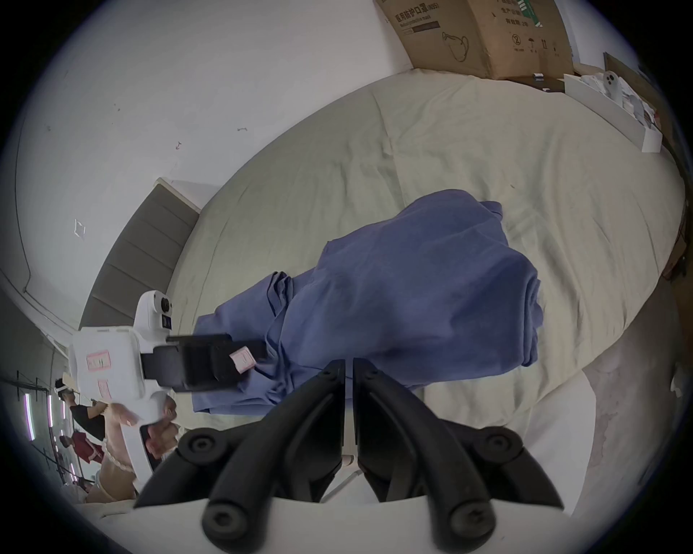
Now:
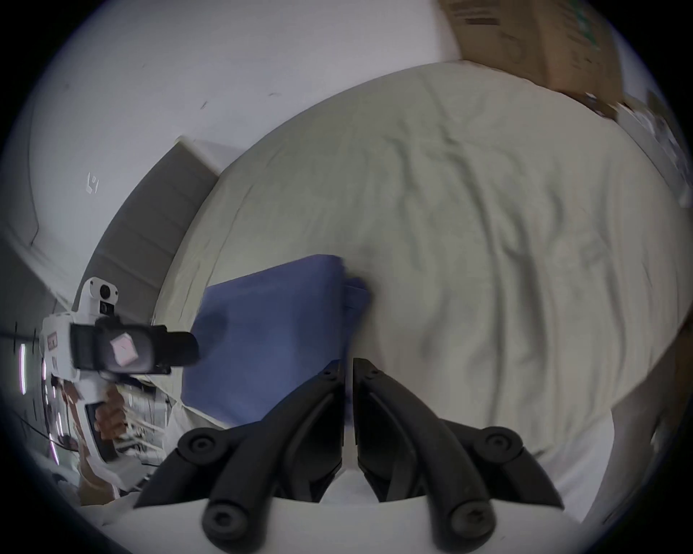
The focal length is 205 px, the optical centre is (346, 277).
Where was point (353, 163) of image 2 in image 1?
[305, 191]
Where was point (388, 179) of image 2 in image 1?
[331, 202]
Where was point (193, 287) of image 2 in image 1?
[184, 320]
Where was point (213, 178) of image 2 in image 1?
[194, 217]
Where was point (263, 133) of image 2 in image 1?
[235, 168]
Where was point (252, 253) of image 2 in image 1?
[228, 283]
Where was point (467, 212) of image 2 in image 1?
[393, 219]
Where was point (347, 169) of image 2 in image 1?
[300, 198]
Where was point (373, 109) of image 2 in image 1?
[325, 136]
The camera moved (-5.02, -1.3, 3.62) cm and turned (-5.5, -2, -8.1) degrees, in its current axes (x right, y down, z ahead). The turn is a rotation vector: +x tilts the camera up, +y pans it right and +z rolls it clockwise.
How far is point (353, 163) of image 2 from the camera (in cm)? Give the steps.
Match in image 1: (305, 191)
Lens distortion: too large to triangulate
Estimated depth ≈ 30.5 cm
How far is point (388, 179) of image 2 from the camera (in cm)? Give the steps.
Match in image 1: (331, 202)
Lens distortion: too large to triangulate
Estimated depth ≈ 24.7 cm
